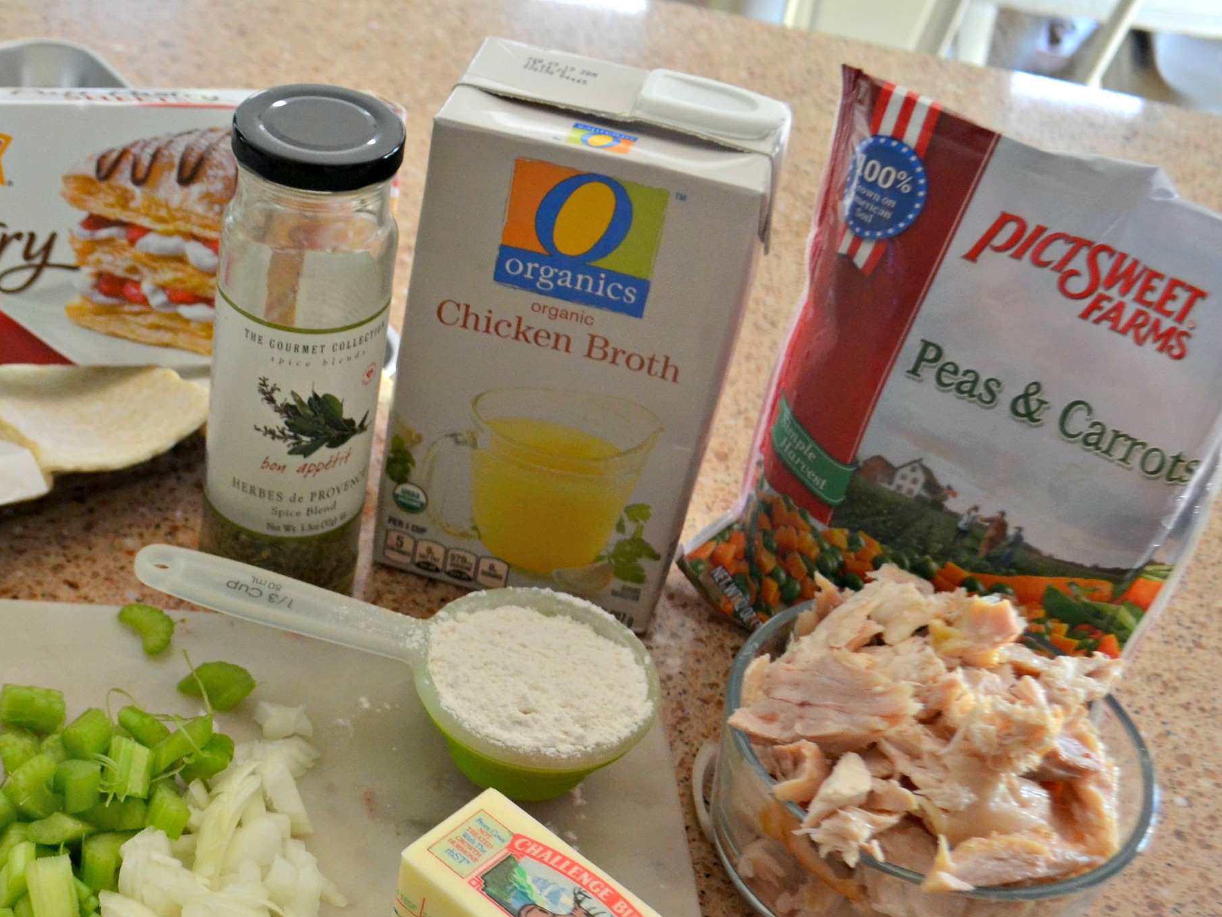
What is the distance between the camera and the spice jar at pixel column 299, row 330, in centimeters?
60.1

Tell me the distance between the camera and the glass bowl. I need it in centimeters.
55.2

How far back from the lens is the point at column 1026, row 556, in centimeters?
60.6

Looking at this photo, what's the depth of the chicken broth carton, in centimeters?
61.3

how about the green measuring cup, is it farther than 150cm from the camera
Yes or no?
No.

What depth does the camera see the point at column 160, row 418 at, in centimeters?
70.4

What's the depth of the point at column 308, row 817 in this frame, in centimeters?
61.1

